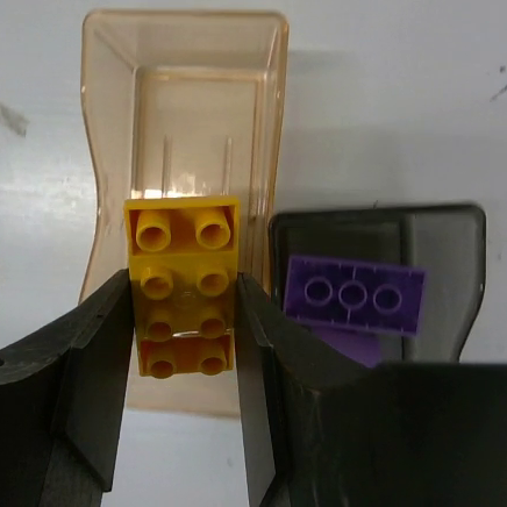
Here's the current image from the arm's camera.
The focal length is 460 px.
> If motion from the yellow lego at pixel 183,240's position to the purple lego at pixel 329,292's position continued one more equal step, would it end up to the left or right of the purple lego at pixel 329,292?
right
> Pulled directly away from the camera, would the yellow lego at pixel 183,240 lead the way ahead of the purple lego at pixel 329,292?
no
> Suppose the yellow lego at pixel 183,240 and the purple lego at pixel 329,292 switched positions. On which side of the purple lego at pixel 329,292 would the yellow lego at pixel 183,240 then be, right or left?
right
